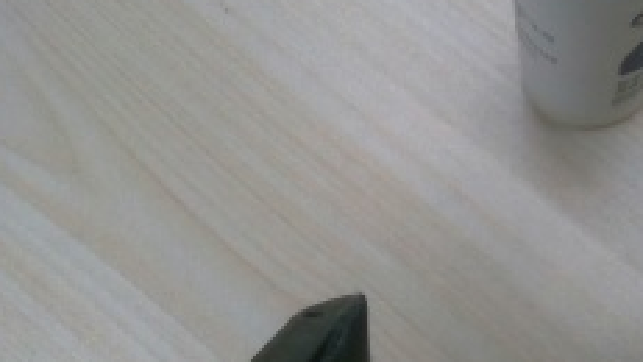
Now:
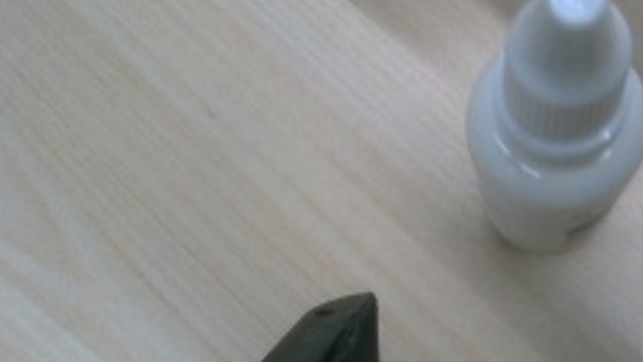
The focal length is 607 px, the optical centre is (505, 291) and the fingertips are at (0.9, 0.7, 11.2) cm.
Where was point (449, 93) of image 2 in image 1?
out of view
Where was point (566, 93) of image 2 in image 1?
out of view
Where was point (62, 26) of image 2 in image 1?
out of view
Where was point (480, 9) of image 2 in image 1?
out of view
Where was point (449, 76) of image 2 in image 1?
out of view
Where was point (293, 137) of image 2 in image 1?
[313, 26]
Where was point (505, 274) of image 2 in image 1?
[546, 153]
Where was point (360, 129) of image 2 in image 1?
[383, 12]
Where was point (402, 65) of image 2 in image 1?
out of view
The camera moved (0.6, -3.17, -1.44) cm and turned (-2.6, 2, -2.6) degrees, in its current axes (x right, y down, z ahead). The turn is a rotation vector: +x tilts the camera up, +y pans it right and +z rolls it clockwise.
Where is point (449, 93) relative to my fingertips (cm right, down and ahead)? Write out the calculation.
Match in image 1: out of view, so can't triangulate
Depth ~ 14.9 cm
Right of the camera = (x - centre x) * depth / focal length = (449 - 505) * 14.9 / 607 = -1.4 cm
Down from the camera = (y - centre y) * depth / focal length = (93 - 291) * 14.9 / 607 = -4.9 cm
Offset = (right, down, depth) - fingertips = (-1.4, -4.9, 14.9) - (0.9, 0.7, 11.2) = (-2.3, -5.6, 3.7) cm
Between the fingers? no
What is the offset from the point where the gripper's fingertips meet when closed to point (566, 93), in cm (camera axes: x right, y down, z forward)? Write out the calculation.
Match in image 1: out of view, so can't triangulate
Depth ~ 8.2 cm
Right of the camera = (x - centre x) * depth / focal length = (566 - 505) * 8.2 / 607 = 0.8 cm
Down from the camera = (y - centre y) * depth / focal length = (93 - 291) * 8.2 / 607 = -2.7 cm
Offset = (right, down, depth) - fingertips = (0.8, -2.7, 8.2) - (0.9, 0.7, 11.2) = (-0.1, -3.4, -3.0) cm
Between the fingers? no
